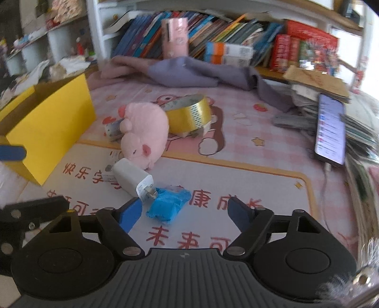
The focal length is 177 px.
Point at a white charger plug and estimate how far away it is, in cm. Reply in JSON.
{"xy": [131, 181], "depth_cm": 20.4}
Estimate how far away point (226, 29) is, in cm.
44.9
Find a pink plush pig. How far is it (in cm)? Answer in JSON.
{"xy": [143, 133], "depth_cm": 24.1}
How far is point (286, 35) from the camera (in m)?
0.411
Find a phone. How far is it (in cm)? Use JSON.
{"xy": [330, 131], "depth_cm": 25.7}
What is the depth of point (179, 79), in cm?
45.6
